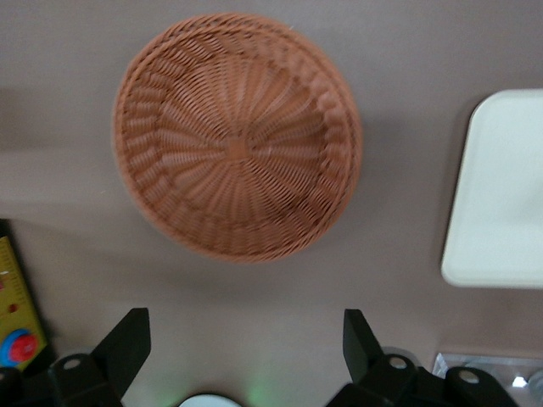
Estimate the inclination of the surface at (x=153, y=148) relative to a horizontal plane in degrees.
51
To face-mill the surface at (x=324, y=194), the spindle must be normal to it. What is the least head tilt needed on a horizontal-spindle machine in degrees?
34
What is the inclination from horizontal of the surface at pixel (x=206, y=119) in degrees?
1
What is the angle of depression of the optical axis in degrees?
66
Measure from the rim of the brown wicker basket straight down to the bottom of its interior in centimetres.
4.5
